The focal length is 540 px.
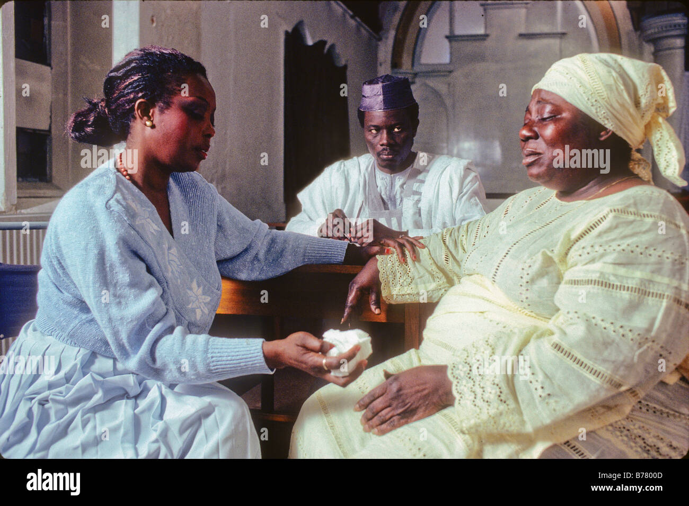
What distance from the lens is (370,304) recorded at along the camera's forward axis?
1854 millimetres

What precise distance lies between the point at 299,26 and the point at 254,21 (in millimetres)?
232

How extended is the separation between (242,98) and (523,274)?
141 centimetres

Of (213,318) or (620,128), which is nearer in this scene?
(620,128)

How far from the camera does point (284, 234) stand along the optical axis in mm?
2023

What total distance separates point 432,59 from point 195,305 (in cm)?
132

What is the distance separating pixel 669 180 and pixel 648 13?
882 millimetres

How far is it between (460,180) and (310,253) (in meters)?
0.73

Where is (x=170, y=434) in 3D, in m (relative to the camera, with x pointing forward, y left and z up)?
(1.46, 0.47, -0.49)

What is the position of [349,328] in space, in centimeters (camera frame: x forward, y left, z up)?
(188, -2, -26)

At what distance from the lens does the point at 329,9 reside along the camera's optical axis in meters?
2.60

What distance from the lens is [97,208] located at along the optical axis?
1.43 meters

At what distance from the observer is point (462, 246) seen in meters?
1.80

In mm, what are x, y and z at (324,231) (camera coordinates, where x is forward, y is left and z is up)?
(2201, 83, 90)

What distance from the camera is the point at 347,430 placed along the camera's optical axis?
1.55 meters

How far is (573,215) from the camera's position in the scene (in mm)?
1423

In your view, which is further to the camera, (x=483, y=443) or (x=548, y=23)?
(x=548, y=23)

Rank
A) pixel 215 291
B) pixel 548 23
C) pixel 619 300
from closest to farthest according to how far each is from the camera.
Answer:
pixel 619 300
pixel 215 291
pixel 548 23

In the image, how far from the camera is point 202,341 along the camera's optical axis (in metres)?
1.41

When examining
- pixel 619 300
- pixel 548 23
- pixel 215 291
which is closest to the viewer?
pixel 619 300

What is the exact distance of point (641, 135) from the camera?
1.39 meters

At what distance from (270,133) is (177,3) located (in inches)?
24.5

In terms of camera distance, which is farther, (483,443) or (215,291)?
(215,291)
